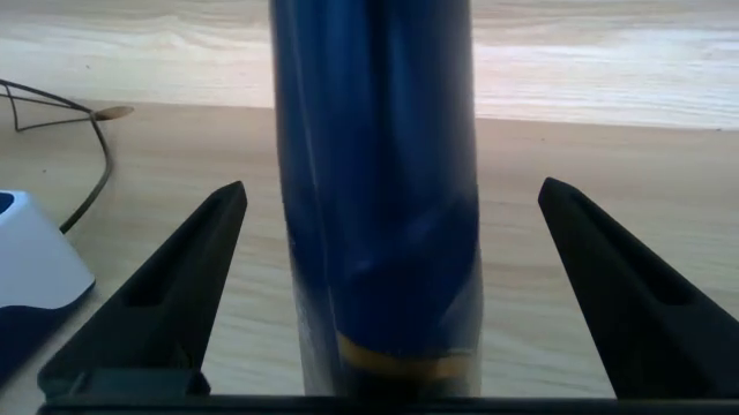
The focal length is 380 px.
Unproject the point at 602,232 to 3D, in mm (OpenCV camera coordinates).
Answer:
(59, 6, 94)

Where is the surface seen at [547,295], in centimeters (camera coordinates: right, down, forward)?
(9.7, 4.6, 20.2)

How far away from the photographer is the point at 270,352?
18.3 cm

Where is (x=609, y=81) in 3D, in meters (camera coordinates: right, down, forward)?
(0.213, -0.114, 0.328)

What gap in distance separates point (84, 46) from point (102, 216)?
0.984 feet

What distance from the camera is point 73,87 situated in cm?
49.3

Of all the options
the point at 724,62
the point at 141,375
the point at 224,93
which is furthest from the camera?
the point at 224,93

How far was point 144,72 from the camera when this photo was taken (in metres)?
0.459

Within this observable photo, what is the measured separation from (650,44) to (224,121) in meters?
0.412

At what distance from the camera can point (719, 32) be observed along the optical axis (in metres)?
0.291

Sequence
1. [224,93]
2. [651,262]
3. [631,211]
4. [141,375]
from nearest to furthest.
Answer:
[141,375]
[651,262]
[631,211]
[224,93]

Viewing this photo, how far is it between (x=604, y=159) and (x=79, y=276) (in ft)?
1.233

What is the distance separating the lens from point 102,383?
60mm

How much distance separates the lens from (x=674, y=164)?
0.972ft

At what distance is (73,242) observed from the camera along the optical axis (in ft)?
0.867

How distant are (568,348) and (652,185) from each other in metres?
0.177

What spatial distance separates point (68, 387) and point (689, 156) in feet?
1.323

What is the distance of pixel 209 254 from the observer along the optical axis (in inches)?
3.62

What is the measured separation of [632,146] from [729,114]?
9.2cm

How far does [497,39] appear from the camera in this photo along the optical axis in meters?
0.327

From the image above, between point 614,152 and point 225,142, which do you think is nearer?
point 614,152

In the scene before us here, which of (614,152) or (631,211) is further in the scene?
(614,152)

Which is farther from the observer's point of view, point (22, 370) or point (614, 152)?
point (614, 152)
